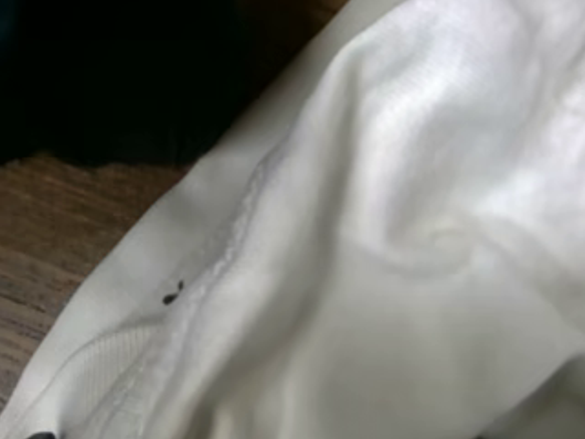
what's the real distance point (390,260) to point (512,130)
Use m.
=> Roughly 0.030 m in a straight line.
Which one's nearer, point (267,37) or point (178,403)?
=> Point (178,403).
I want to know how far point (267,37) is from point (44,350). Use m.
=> The distance is about 0.068 m.
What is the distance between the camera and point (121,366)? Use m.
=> Somewhere near 0.093 m.
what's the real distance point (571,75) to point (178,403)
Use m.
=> Straight line: 0.082 m.
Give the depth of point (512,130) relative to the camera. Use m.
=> Somewhere near 0.099 m.
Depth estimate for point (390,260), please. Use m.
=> Around 0.094 m.
